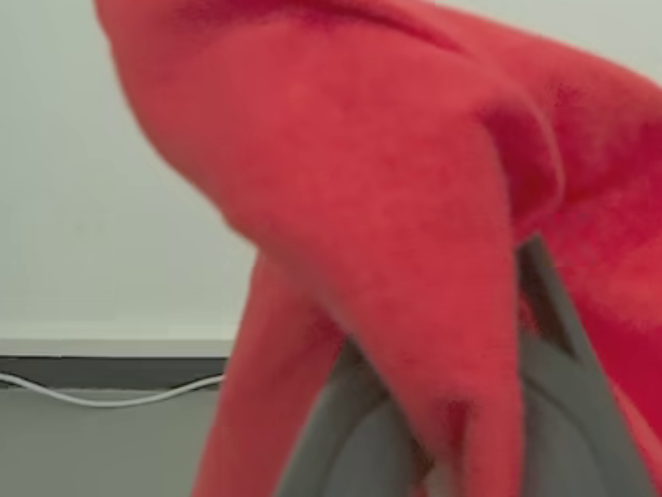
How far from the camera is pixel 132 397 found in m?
0.903

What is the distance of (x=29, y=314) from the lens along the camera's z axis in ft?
3.022

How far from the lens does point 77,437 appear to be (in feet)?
2.848

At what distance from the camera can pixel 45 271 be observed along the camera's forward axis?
887mm

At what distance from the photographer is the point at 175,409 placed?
34.48 inches

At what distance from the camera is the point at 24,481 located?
0.828 m

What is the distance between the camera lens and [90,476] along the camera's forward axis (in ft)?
2.678

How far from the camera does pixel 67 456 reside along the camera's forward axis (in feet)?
2.775
